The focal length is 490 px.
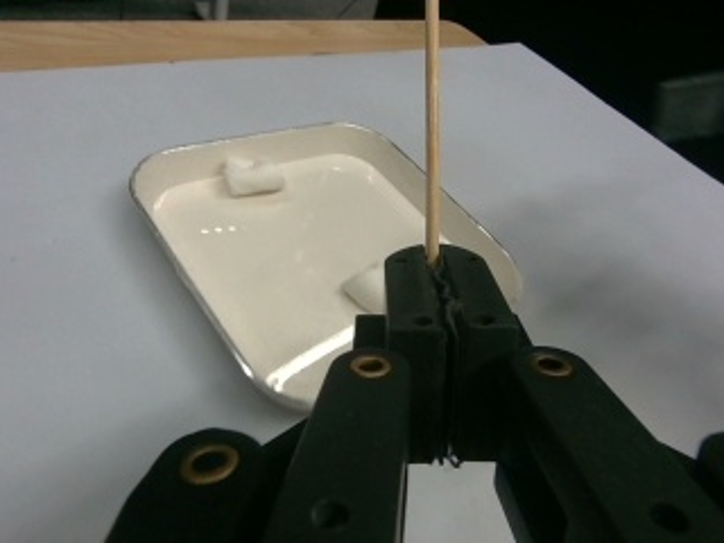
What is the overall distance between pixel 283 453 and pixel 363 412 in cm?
1.1

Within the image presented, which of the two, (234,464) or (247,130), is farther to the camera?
(247,130)

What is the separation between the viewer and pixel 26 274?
0.641 feet

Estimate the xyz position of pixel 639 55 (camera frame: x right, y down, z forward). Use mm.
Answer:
(444, -346, 760)

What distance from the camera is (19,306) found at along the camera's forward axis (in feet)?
0.610

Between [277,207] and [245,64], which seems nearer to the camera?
[277,207]

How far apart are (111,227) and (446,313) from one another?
18.8cm

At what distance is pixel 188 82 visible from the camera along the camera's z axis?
0.313 m

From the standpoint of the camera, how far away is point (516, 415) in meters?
0.068

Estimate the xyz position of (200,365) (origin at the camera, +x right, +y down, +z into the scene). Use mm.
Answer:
(-61, 36, 189)

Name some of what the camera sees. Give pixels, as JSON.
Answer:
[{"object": "wooden skewer", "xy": [431, 125]}]

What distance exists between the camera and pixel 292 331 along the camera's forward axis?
8.19 inches

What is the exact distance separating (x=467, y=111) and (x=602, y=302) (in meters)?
0.193

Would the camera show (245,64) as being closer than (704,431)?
No

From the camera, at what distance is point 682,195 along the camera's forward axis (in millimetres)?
399

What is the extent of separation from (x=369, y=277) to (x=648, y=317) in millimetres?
175

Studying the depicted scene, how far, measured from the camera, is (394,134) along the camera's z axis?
0.338 meters

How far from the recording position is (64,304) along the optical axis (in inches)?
7.53
